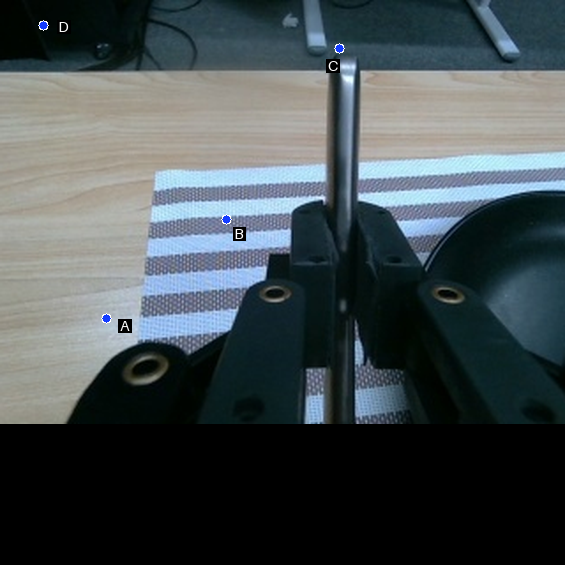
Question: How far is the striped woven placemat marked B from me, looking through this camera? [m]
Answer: Roughly 0.227 meters from the viewpoint.

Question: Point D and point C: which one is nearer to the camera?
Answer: Point D, I think.

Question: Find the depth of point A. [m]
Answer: It's about 0.194 meters away.

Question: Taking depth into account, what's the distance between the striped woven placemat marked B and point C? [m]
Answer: My estimate is 1.330 meters.

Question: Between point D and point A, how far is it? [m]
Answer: Around 1.248 meters.

